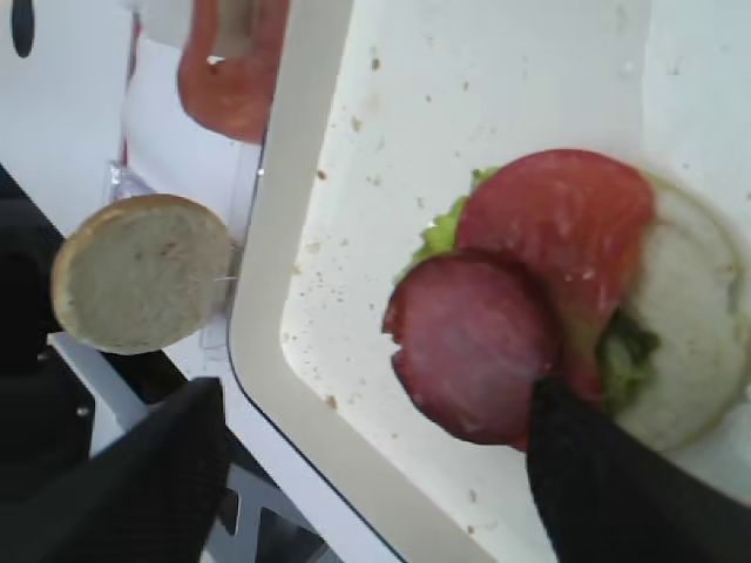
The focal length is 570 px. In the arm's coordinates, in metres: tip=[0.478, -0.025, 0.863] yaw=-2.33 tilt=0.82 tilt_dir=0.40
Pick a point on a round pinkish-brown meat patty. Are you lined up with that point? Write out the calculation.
Round pinkish-brown meat patty: pixel (472, 345)
Where the gripper would land, going straight down: (506, 376)
Gap right in the picture ≈ -0.010 m
Gap up in the picture ≈ 0.007 m
Picture right, in the arm's axes = (cos(yaw), sin(yaw)) = (cos(-2.33), sin(-2.33)) = (-0.688, -0.725)
Picture up, in the arm's axes = (-sin(yaw), cos(yaw)) = (0.725, -0.688)
Move = gap right × picture right + gap up × picture up = -0.010 × (-0.688, -0.725) + 0.007 × (0.725, -0.688) = (0.012, 0.002) m
Target = tip + move = (0.478, -0.025) + (0.012, 0.002) = (0.490, -0.023) m
Length of the move = √(0.012² + 0.002²) = 0.012 m
Lined up (within 0.02 m)? 0.012 < 0.02, so yes
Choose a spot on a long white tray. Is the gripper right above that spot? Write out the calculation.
Long white tray: pixel (283, 294)
Where the gripper would land, going straight down: (506, 376)
Gap right in the picture ≈ -0.141 m
Gap up in the picture ≈ 0.005 m
Picture right, in the arm's axes = (cos(yaw), sin(yaw)) = (cos(-2.33), sin(-2.33)) = (-0.688, -0.725)
Picture up, in the arm's axes = (-sin(yaw), cos(yaw)) = (0.725, -0.688)
Move = gap right × picture right + gap up × picture up = -0.141 × (-0.688, -0.725) + 0.005 × (0.725, -0.688) = (0.101, 0.099) m
Target = tip + move = (0.478, -0.025) + (0.101, 0.099) = (0.579, 0.074) m
Length of the move = √(0.101² + 0.099²) = 0.141 m
Lined up (within 0.02 m)? 0.141 ≥ 0.02, so no
